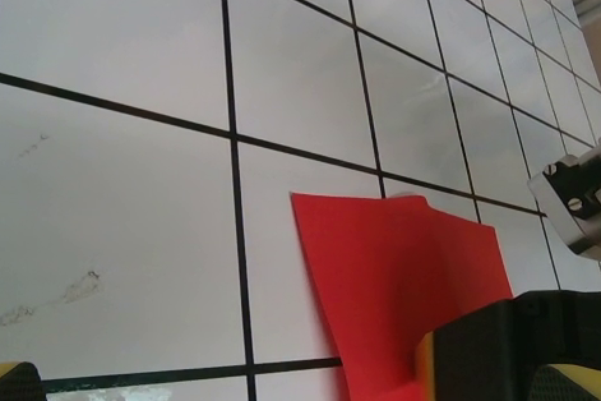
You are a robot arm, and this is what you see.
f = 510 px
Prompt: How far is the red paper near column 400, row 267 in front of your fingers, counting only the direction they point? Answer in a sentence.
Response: Along where the gripper points, the separation between its tips and the red paper near column 400, row 267 is 16.0 cm.

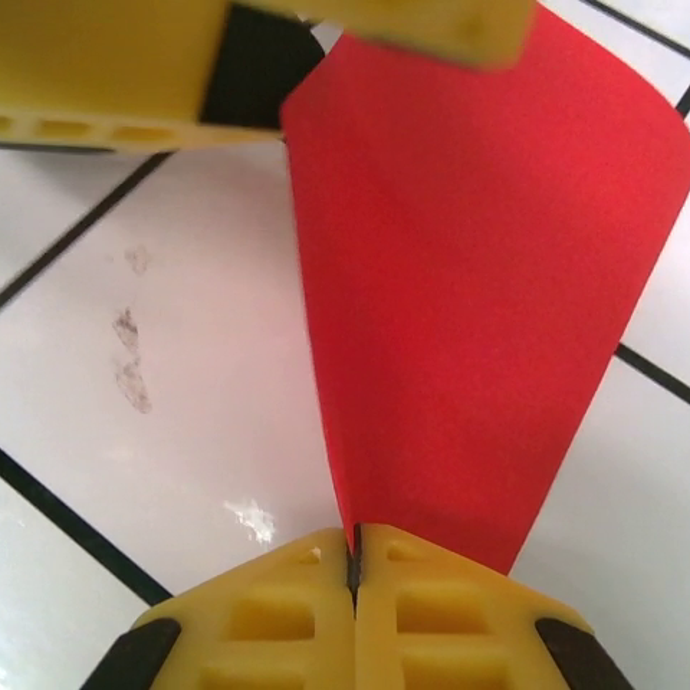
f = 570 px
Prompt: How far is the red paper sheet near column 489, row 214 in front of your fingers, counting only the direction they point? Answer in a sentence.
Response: Along where the gripper points, the separation between its tips and the red paper sheet near column 489, row 214 is 6.8 cm.

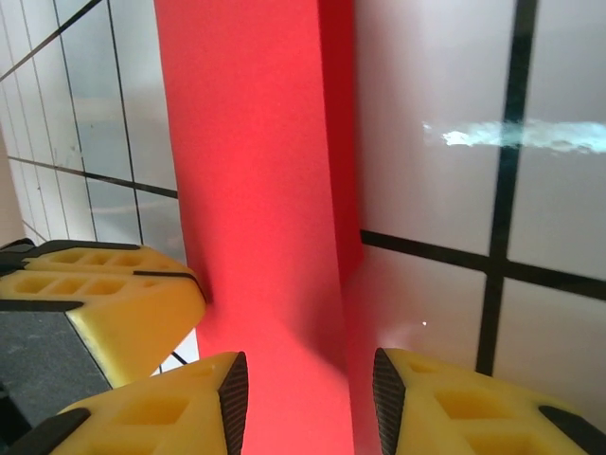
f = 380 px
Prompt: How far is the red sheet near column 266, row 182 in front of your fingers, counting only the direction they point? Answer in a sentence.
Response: Along where the gripper points, the separation between its tips and the red sheet near column 266, row 182 is 3.4 cm.

